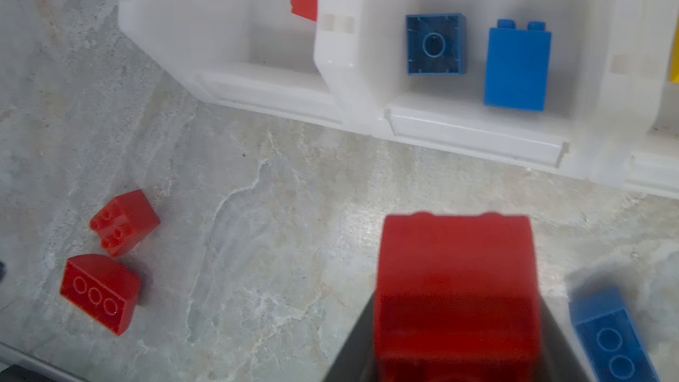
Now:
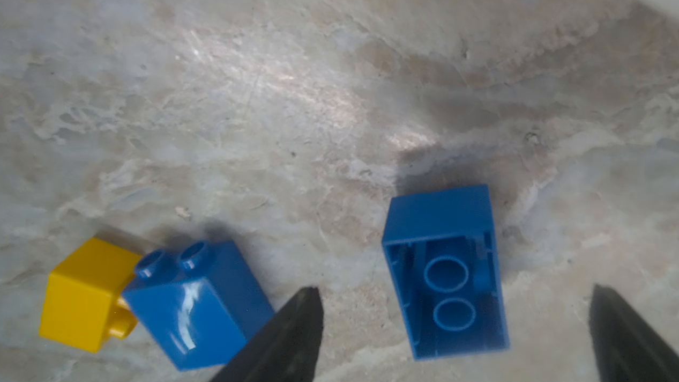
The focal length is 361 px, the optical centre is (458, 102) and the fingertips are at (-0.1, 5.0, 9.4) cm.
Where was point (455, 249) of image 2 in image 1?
[610, 323]
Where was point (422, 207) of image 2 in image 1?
[586, 304]
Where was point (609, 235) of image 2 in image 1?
out of view
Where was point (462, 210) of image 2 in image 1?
[608, 302]
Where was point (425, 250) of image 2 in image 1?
[594, 325]
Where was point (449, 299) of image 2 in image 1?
[615, 356]
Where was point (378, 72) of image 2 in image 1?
[546, 237]
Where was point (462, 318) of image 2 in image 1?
[626, 370]
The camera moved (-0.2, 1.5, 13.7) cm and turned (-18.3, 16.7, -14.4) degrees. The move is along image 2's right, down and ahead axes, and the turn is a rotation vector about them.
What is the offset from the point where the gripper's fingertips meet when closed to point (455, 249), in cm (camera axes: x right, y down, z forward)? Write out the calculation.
Same point in image 1: (610, 323)
Lens distortion: small, but non-square pixels can throw off triangulation
Estimated depth ≈ 10.4 cm
Right of the camera ≈ -0.1 cm
Down from the camera ≈ 4.0 cm
From the fingertips = (right, down, depth) − fingertips = (-0.1, 4.0, 10.4) − (-0.1, 5.0, 9.4) = (0.0, -1.0, 1.0) cm
Is that point where the fingertips would close? maybe
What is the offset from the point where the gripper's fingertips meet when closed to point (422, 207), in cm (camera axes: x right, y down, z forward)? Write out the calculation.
Same point in image 1: (586, 304)
Lens distortion: small, but non-square pixels can throw off triangulation
Estimated depth ≈ 11.1 cm
Right of the camera ≈ -1.1 cm
Down from the camera ≈ 3.0 cm
From the fingertips = (right, down, depth) − fingertips = (-1.1, 3.0, 11.1) − (-0.1, 5.0, 9.4) = (-1.0, -2.0, 1.7) cm
Is that point where the fingertips would close? no
